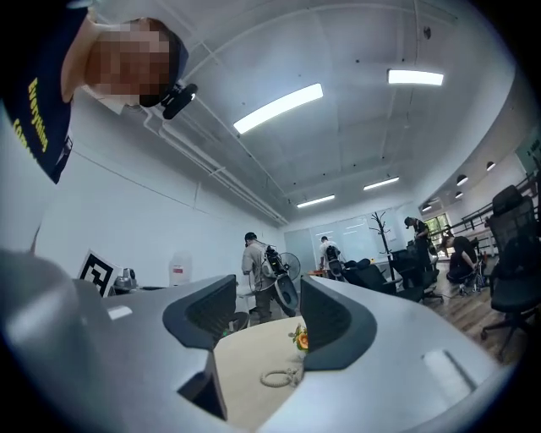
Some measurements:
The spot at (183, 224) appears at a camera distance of 186.9 cm.
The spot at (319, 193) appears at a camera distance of 480.8 cm.
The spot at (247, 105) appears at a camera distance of 188.0 cm.
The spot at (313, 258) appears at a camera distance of 449.7 cm.
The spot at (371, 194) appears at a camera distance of 409.0 cm.
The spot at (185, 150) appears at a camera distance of 164.8 cm.
